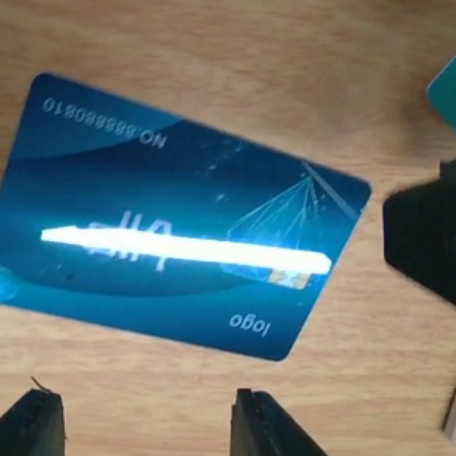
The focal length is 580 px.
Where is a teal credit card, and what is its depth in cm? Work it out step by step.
Pixel: (143, 219)
Endpoints: (140, 332), (204, 125)
Size in pixels = √((204 − 140)² + (332 − 125)²) = 217 px
True size ≈ 5.3 cm
Distance = focal length × true size ÷ size in pixels = 580 × 5.3 ÷ 217 = 14.2 cm
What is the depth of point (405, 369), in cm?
16.8
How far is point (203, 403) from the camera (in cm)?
15.8
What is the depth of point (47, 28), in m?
0.11
